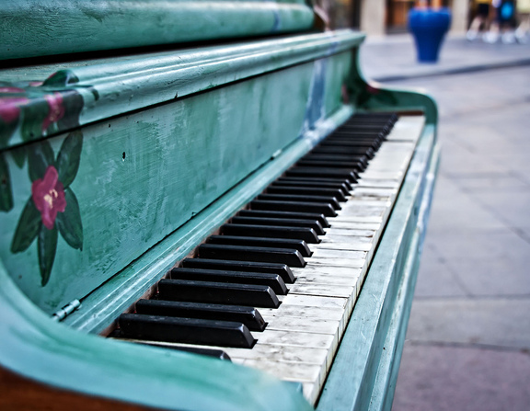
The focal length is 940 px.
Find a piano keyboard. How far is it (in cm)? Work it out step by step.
Location: (287, 261)
Opposite edges: (201, 352), (422, 118)
Apparent span = sqrt((422 - 201)^2 + (352 - 118)^2) = 322 px
True span: about 51.9 cm
Distance from the camera = focal length * true span / apparent span = 940 * 51.9 / 322 = 151.5 cm
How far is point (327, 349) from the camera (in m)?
1.275
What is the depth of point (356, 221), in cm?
177.0
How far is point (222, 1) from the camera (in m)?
1.987
